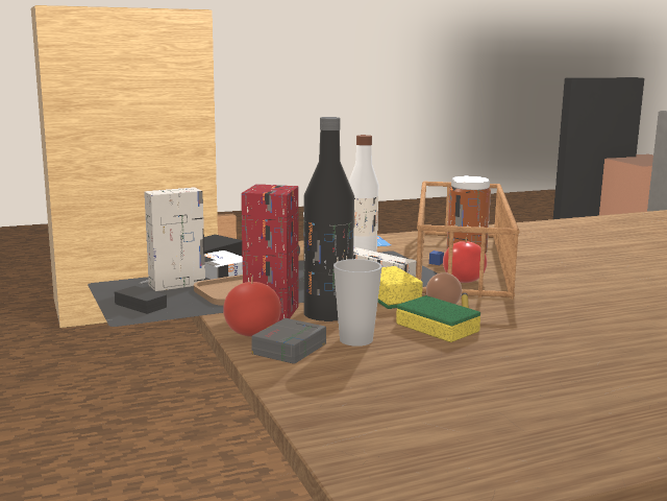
farther from camera (the sponge at (438, 318) vs the spot at (152, 421)): The spot at (152, 421).
the spot at (328, 177)/the spot at (482, 198) closer to camera: The spot at (328, 177).
range to the spot at (238, 280): 4.7 ft.
camera range to the box at (272, 241): 3.9 ft.
distance between the box at (272, 241) and the spot at (482, 198): 1.7 ft.
